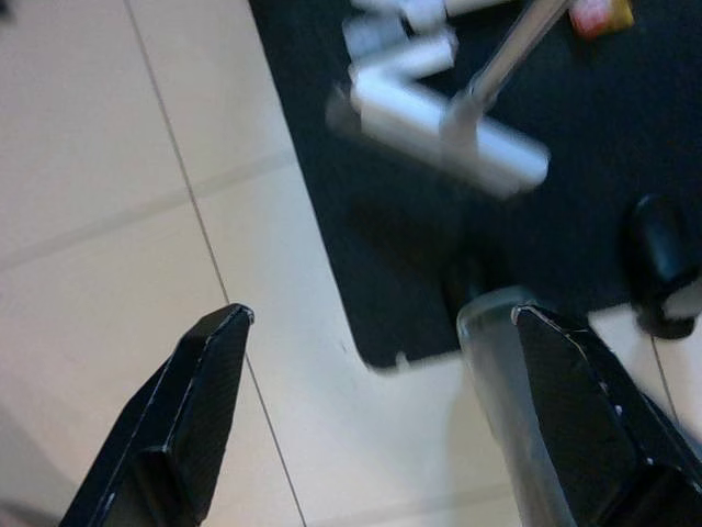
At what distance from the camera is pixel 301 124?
63.5cm

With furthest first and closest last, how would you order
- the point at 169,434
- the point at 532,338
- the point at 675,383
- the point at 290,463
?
1. the point at 290,463
2. the point at 675,383
3. the point at 532,338
4. the point at 169,434

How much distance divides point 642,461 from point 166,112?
0.731m

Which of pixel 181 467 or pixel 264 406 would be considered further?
pixel 264 406

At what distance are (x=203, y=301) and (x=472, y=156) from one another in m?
0.453

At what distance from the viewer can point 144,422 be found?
0.226 feet

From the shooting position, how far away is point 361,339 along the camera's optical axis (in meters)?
0.667

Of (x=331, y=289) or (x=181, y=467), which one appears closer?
(x=181, y=467)

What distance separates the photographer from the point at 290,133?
64.1 centimetres

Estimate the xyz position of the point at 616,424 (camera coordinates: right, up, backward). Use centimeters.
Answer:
(4.1, -2.6, -6.9)

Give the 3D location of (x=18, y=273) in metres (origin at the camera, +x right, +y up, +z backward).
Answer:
(-0.585, -0.026, -0.767)

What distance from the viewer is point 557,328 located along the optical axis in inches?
3.58

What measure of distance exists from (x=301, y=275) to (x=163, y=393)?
23.50 inches

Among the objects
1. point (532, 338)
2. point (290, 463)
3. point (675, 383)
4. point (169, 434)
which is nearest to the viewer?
point (169, 434)

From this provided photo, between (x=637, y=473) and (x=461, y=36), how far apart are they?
0.606 meters

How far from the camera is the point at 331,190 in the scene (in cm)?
64.2

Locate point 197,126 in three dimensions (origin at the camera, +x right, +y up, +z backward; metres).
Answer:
(-0.235, 0.198, -0.664)

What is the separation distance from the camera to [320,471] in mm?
704

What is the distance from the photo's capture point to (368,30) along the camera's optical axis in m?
0.587

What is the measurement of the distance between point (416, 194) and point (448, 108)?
127mm

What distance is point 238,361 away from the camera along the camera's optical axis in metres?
0.102

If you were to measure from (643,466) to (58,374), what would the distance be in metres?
0.940
